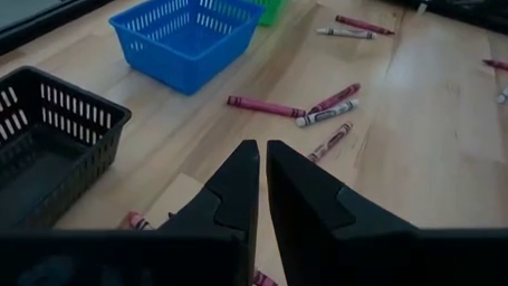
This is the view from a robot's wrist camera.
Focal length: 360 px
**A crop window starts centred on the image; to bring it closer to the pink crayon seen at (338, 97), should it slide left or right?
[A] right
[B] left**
A

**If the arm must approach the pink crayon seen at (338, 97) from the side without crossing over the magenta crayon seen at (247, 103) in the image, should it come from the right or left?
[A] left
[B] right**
B

